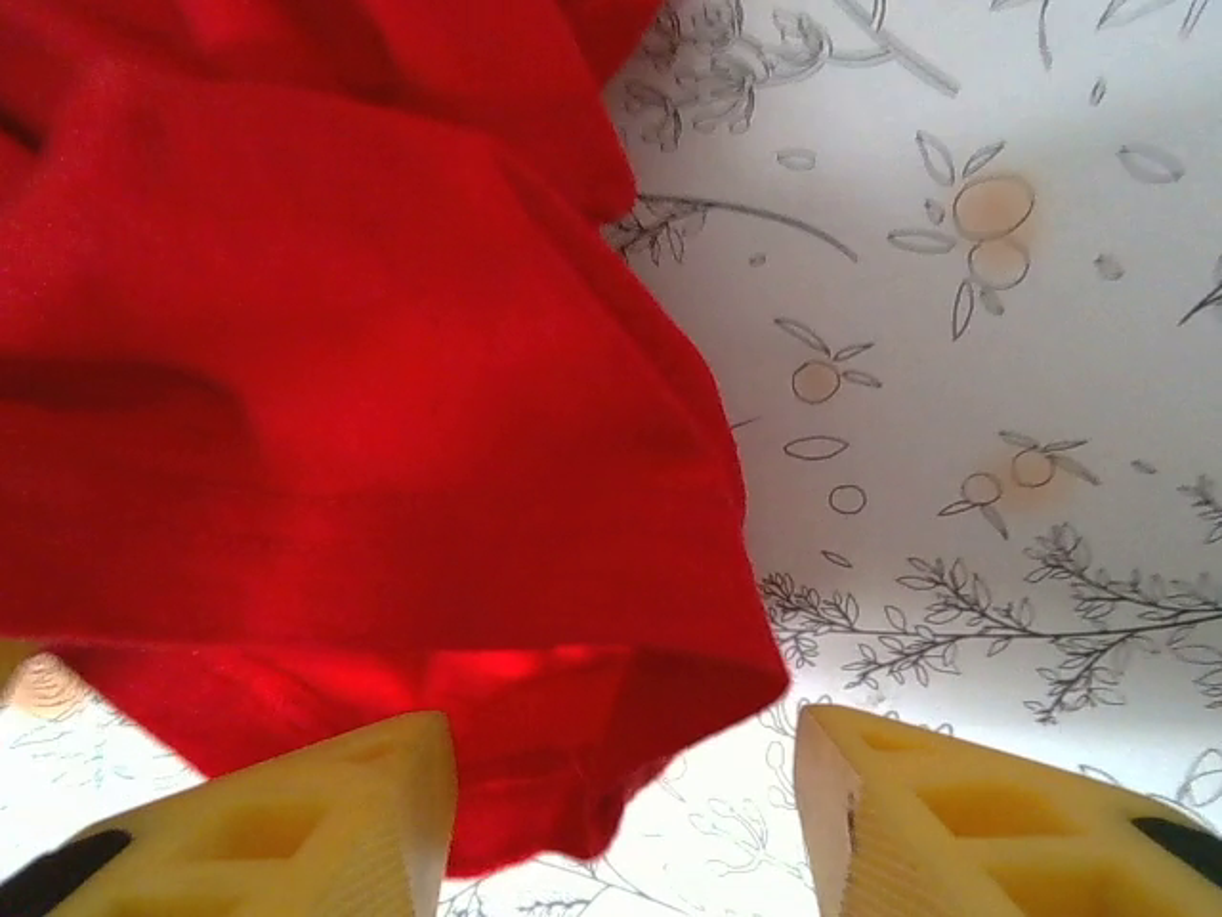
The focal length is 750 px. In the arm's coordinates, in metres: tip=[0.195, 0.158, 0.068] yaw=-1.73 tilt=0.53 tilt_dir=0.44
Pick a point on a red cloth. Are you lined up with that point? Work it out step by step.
Red cloth: at (363, 447)
Spot straight below the gripper: (647, 715)
Offset right in the image ≈ -0.033 m
Offset up in the image ≈ 0.037 m
Image right, in the arm's axes = (cos(yaw), sin(yaw)) = (cos(-1.73), sin(-1.73)) = (-0.159, -0.987)
Image up, in the arm's axes = (-sin(yaw), cos(yaw)) = (0.987, -0.159)
Move = offset right * image right + offset up * image up = -0.033 * (-0.159, -0.987) + 0.037 * (0.987, -0.159) = (0.042, 0.027) m
New position = tip + move = (0.195, 0.158) + (0.042, 0.027) = (0.237, 0.185) m
Distance to move = sqrt(0.042^2 + 0.027^2) = 0.050 m
Lined up (within 0.02 m)? 0.050 >= 0.02, so no
